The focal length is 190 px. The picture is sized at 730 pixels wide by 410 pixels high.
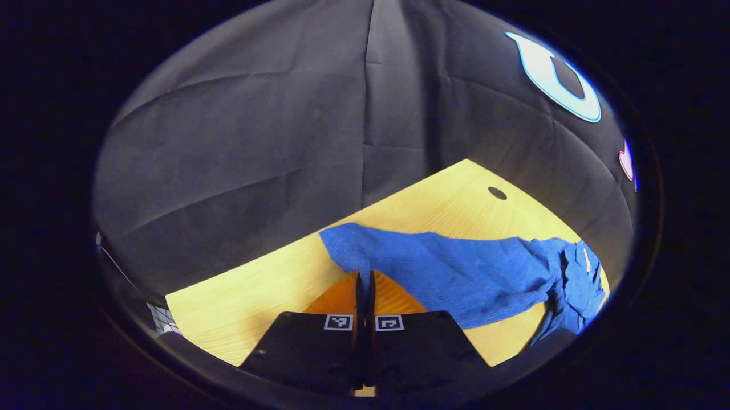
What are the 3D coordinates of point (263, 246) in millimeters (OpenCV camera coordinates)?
(-365, 157, 580)

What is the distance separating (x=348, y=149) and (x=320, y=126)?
136 mm

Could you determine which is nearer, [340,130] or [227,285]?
[227,285]

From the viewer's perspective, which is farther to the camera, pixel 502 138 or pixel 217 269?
pixel 217 269

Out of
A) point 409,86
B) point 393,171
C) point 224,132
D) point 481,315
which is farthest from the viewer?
point 393,171

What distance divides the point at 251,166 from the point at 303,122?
20.1cm

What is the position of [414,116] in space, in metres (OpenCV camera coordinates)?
(0.174, -0.358, 0.530)

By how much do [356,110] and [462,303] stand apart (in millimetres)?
606

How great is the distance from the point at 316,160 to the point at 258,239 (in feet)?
1.20

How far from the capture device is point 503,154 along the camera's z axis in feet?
1.31

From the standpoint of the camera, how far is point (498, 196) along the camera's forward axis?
332 millimetres

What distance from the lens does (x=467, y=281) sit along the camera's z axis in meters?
0.17

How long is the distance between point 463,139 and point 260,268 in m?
0.63

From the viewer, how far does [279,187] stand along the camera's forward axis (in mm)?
508

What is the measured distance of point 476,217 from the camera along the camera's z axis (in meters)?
0.26

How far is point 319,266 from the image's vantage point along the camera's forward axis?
17.3cm

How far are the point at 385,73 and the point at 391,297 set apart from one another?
2.099 ft

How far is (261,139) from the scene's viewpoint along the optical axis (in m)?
0.40

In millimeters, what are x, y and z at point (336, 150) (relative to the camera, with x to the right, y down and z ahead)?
(-88, -217, 558)

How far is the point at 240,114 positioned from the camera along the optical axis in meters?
0.32

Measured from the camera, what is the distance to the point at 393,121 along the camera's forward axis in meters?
0.55

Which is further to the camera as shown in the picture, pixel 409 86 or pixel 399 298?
pixel 409 86

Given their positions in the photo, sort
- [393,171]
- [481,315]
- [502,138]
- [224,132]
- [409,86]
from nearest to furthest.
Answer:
1. [481,315]
2. [224,132]
3. [502,138]
4. [409,86]
5. [393,171]
